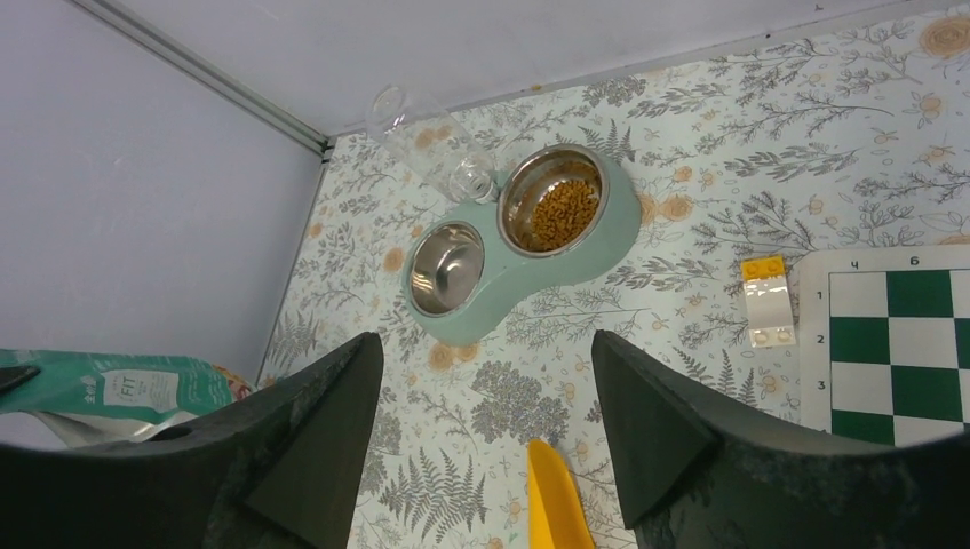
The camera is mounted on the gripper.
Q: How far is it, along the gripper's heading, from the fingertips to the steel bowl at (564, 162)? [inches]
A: Something like 14.7 inches.
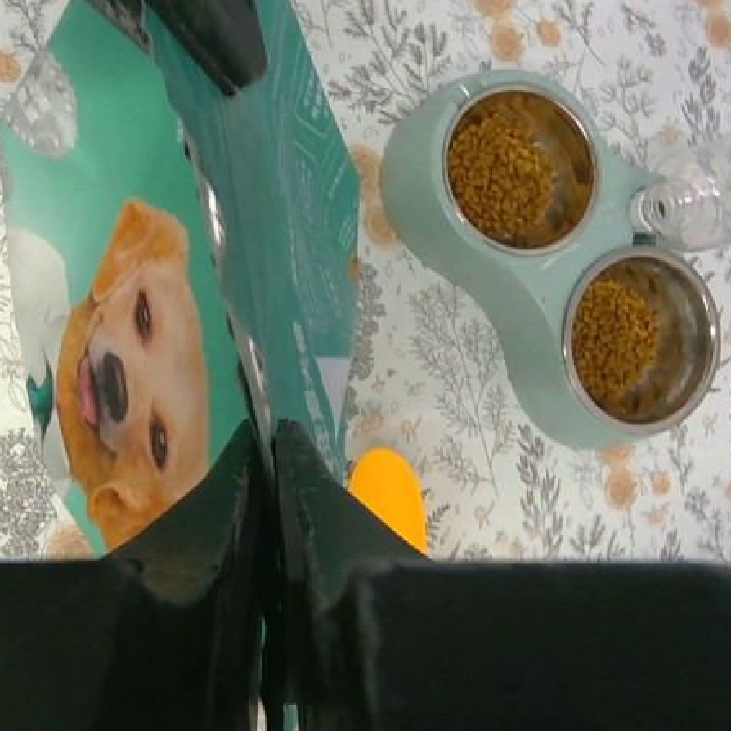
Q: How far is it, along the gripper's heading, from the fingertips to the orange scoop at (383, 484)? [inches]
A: Something like 5.7 inches.
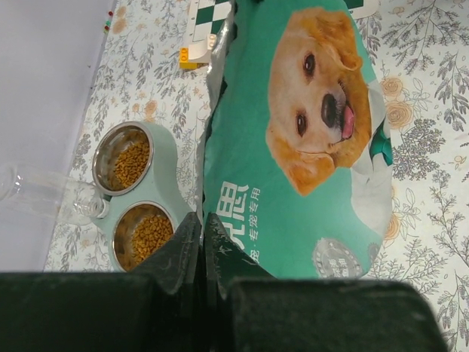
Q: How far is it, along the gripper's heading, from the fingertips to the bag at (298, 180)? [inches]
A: Something like 1.7 inches.
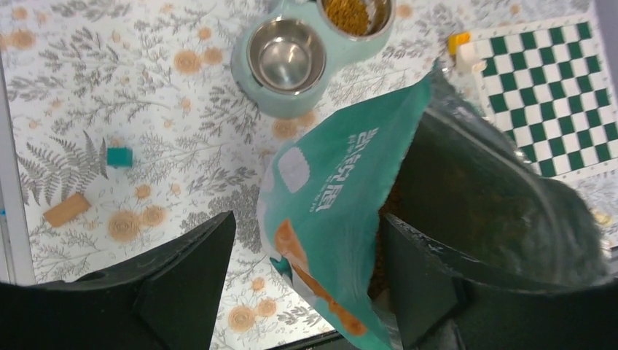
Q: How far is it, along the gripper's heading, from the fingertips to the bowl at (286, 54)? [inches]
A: Something like 15.5 inches.
